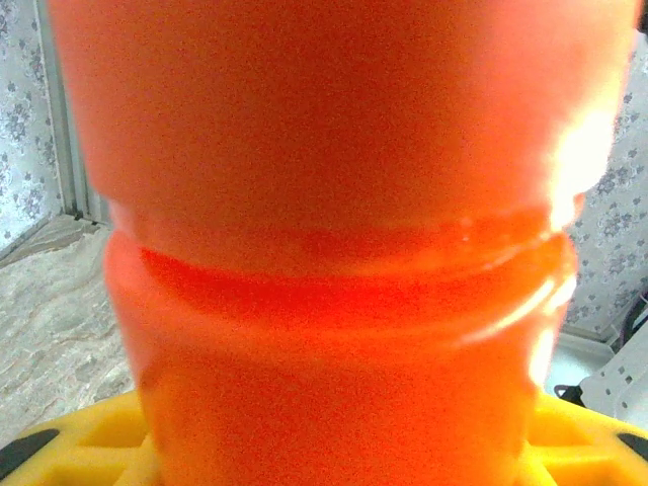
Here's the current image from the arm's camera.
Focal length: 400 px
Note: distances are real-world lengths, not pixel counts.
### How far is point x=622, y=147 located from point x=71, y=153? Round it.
around 33 inches

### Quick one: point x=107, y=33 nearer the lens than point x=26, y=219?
yes

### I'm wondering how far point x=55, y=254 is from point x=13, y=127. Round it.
around 7 inches

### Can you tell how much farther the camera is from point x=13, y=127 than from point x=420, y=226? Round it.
around 19 inches

